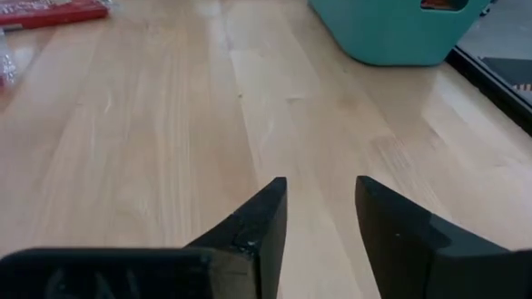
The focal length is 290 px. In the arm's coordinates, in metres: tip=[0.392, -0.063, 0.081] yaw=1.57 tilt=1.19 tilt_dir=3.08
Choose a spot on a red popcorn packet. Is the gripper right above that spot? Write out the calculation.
Red popcorn packet: at (37, 7)
Where the gripper would land: (289, 284)
Gap right in the picture ≈ -0.289 m
Gap up in the picture ≈ 0.271 m
Picture right, in the arm's axes = (cos(yaw), sin(yaw)) = (cos(1.57), sin(1.57)) = (0.001, 1.000)
Picture up, in the arm's axes = (-sin(yaw), cos(yaw)) = (-1.000, 0.001)
Move = gap right × picture right + gap up × picture up = -0.289 × (0.001, 1.000) + 0.271 × (-1.000, 0.001) = (-0.271, -0.289) m
New position = tip + move = (0.392, -0.063) + (-0.271, -0.289) = (0.121, -0.352) m
Distance to move = √((-0.271)² + (-0.289)²) = 0.396 m
Lined up (within 0.02 m)? 0.396 ≥ 0.02, so no
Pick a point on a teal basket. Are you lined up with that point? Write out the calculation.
Teal basket: at (392, 31)
Where the gripper would land: (289, 284)
Gap right in the picture ≈ 0.107 m
Gap up in the picture ≈ 0.253 m
Picture right, in the arm's axes = (cos(yaw), sin(yaw)) = (cos(1.57), sin(1.57)) = (0.001, 1.000)
Picture up, in the arm's axes = (-sin(yaw), cos(yaw)) = (-1.000, 0.001)
Move = gap right × picture right + gap up × picture up = 0.107 × (0.001, 1.000) + 0.253 × (-1.000, 0.001) = (-0.253, 0.107) m
New position = tip + move = (0.392, -0.063) + (-0.253, 0.107) = (0.139, 0.044) m
Distance to move = √((-0.253)² + 0.107²) = 0.275 m
Lined up (within 0.02 m)? 0.275 ≥ 0.02, so no
